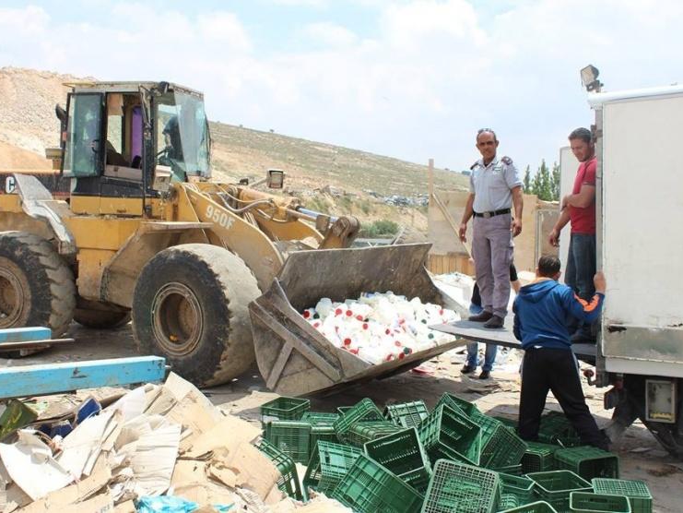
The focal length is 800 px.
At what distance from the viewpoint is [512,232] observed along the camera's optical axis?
6.94m

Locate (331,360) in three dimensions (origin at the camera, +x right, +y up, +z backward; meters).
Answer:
(-0.08, -0.85, -6.54)

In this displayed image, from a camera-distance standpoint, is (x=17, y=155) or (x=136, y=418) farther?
(x=17, y=155)

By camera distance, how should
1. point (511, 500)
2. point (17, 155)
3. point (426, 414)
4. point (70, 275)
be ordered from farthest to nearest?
point (17, 155) → point (70, 275) → point (426, 414) → point (511, 500)

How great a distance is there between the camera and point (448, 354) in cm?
984

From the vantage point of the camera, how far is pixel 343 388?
7.28m

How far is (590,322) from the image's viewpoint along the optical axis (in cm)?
558

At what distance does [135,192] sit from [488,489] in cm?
568

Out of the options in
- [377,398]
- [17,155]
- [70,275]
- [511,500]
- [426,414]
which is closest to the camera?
[511,500]

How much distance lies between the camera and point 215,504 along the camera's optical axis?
173 inches

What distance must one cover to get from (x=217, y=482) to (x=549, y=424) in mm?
2744

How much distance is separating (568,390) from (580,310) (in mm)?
581

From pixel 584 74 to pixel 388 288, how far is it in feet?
9.96

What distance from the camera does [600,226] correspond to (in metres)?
5.57

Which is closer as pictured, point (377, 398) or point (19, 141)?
point (377, 398)

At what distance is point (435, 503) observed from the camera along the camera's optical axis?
433cm

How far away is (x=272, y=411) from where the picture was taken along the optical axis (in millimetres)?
6166

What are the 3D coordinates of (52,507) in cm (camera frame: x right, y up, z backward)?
(-148, -128, -410)

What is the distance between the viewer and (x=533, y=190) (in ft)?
87.3

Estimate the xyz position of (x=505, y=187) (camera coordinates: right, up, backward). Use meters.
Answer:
(1.43, 0.60, -7.00)

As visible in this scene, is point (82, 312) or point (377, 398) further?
point (82, 312)

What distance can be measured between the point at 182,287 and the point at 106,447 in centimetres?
315

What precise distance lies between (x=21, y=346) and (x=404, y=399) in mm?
3509
